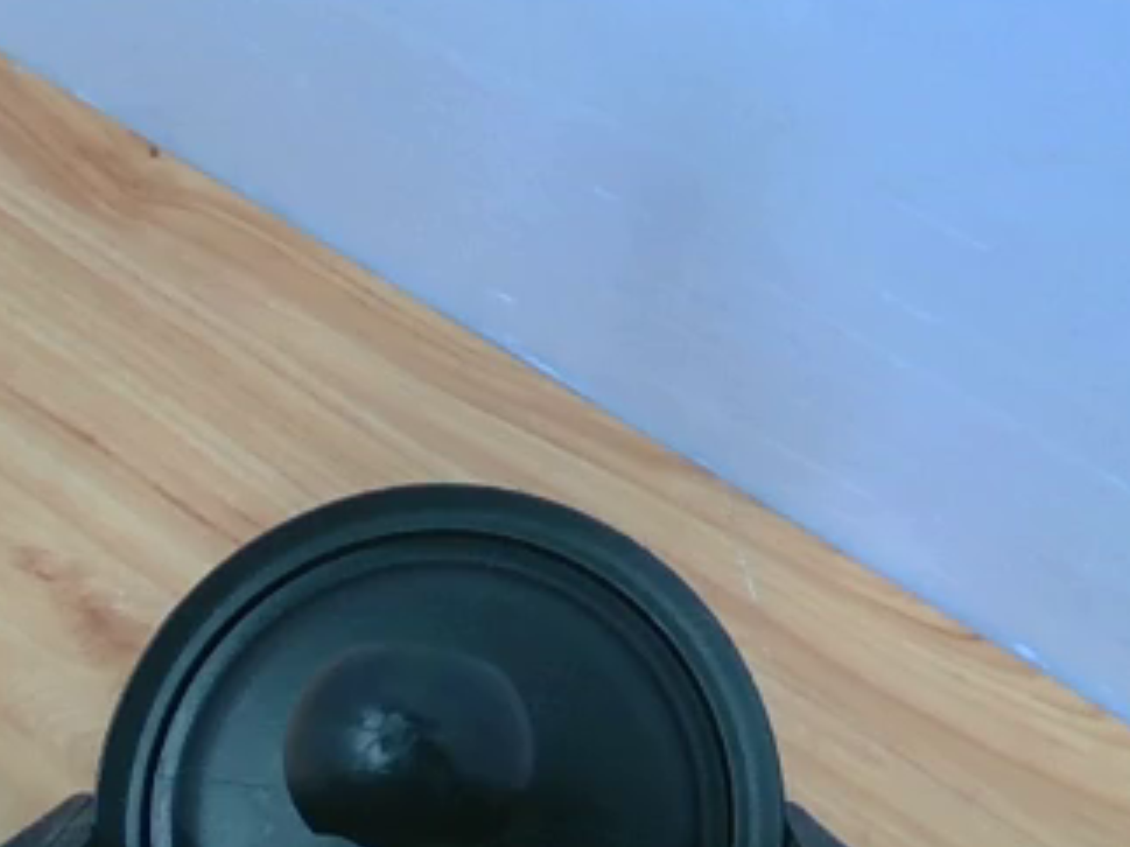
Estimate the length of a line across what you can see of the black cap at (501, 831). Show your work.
Actual size ≈ 6.1 cm
Edge pixels: (103, 831), (781, 831)
Size in pixels = 781 - 103 = 678 px
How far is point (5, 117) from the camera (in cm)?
46.9
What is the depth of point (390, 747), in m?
0.098
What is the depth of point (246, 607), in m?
0.137
